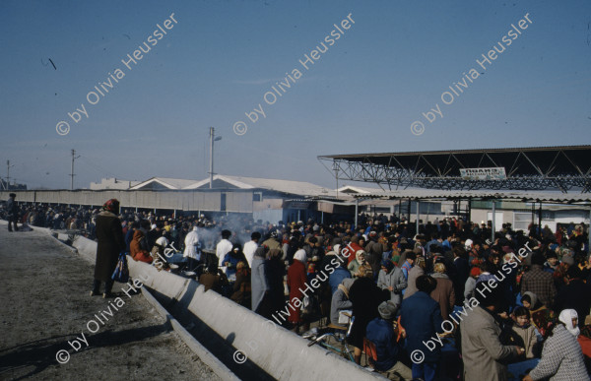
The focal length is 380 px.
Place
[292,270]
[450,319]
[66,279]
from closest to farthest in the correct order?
1. [450,319]
2. [292,270]
3. [66,279]

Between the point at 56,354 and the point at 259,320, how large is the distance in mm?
2695

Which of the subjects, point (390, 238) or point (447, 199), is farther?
point (447, 199)

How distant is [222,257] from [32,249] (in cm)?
1003

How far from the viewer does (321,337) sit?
194 inches

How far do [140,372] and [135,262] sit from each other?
19.9 feet

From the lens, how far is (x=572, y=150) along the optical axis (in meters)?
23.7

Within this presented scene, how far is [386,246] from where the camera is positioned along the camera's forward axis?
11156 millimetres

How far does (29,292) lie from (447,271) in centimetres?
886

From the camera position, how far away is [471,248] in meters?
10.7

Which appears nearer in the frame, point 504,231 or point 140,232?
point 140,232

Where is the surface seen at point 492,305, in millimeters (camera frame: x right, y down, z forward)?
(2047, 1195, 3986)

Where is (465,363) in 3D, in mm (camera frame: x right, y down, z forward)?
(1811, 1847, 4098)

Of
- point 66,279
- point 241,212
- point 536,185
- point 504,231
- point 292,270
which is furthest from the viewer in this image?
point 536,185

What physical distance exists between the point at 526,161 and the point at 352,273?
26412 mm

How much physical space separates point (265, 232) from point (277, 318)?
32.4ft

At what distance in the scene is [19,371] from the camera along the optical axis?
14.9 feet

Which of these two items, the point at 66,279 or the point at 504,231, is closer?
the point at 66,279

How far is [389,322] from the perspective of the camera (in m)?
5.17

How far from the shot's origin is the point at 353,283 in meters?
6.32

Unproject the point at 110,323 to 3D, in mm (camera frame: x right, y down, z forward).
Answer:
(-3052, 2198, 6355)

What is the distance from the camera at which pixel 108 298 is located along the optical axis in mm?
7652

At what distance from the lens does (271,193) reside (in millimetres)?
24625
